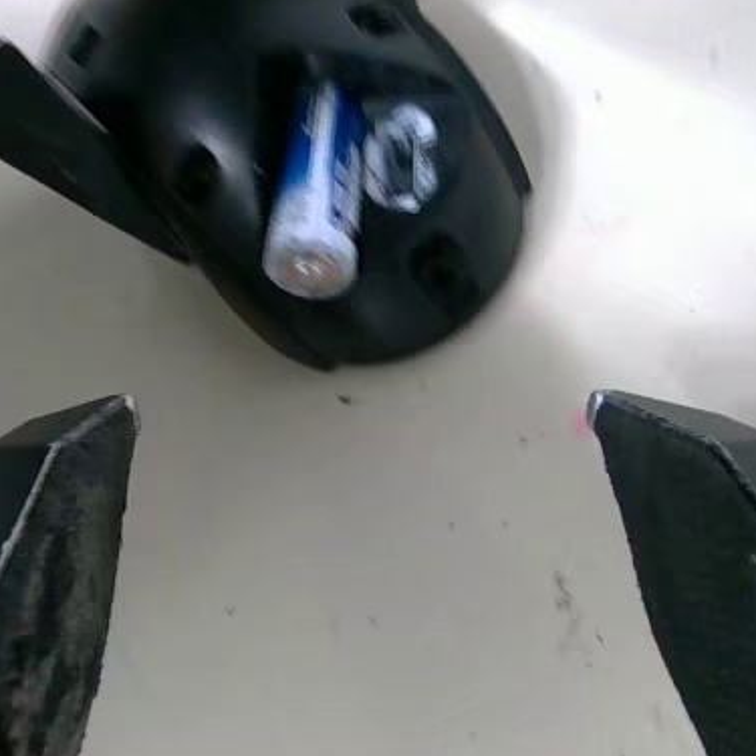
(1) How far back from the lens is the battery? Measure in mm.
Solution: 127 millimeters.
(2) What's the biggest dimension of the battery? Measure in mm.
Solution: 37 millimeters.
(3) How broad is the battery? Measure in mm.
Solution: 14 millimeters.
